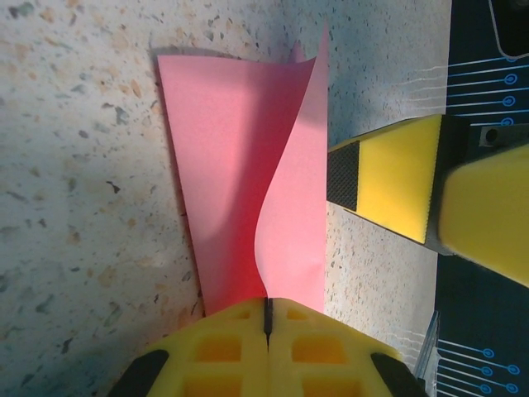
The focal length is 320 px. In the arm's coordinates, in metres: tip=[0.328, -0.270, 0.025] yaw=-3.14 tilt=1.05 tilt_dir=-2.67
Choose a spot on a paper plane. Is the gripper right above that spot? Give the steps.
Paper plane: at (240, 165)
Where the gripper would land: (228, 304)
Offset right in the image ≈ -0.002 m
Offset up in the image ≈ 0.043 m
Image right, in the arm's axes = (cos(yaw), sin(yaw)) = (cos(-3.14), sin(-3.14)) = (-1.000, -0.002)
Image up, in the arm's axes = (-sin(yaw), cos(yaw)) = (0.002, -1.000)
Move = offset right × image right + offset up × image up = -0.002 × (-1.000, -0.002) + 0.043 × (0.002, -1.000) = (0.002, -0.043) m
Target = tip + move = (0.328, -0.270) + (0.002, -0.043) = (0.330, -0.313) m
Length of the move = √(0.002² + (-0.043)²) = 0.043 m
Lined up (within 0.02 m)? 0.043 ≥ 0.02, so no
